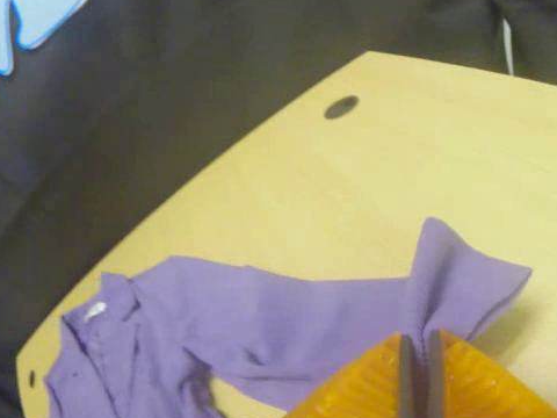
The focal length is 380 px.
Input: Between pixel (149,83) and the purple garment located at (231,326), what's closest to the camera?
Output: the purple garment located at (231,326)
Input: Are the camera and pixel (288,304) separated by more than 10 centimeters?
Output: yes
